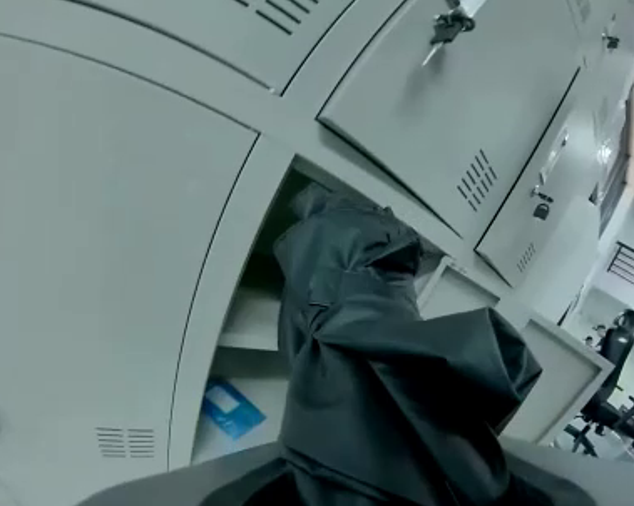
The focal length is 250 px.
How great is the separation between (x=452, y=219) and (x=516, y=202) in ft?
0.506

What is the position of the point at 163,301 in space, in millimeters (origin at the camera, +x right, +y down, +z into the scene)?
(-137, 37, 218)

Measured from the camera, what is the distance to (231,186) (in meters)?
0.209

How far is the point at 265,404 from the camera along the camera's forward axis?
0.457 m

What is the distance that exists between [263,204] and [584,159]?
2.384 feet

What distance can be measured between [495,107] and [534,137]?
0.128 meters

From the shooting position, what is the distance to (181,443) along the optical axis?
11.06 inches

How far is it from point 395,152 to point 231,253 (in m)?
0.177

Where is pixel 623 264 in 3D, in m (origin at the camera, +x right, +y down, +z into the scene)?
(6.929, -0.235, 3.192)

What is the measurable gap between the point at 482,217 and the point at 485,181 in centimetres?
5.8

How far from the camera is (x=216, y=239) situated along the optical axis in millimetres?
219

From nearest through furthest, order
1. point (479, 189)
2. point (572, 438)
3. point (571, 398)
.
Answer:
point (571, 398) < point (479, 189) < point (572, 438)

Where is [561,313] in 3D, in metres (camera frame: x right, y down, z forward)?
(0.985, 0.201, 0.697)

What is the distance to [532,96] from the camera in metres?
0.271

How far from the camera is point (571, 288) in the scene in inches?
25.02

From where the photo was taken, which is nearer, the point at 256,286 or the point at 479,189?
the point at 479,189

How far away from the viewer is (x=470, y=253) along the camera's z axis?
34.9 centimetres

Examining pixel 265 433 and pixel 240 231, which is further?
pixel 265 433

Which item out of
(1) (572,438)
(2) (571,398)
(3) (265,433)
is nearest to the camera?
(2) (571,398)

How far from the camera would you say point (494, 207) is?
0.331 meters

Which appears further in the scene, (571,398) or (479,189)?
(479,189)

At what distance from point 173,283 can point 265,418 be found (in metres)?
0.349

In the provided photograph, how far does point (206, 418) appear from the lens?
37.8 centimetres
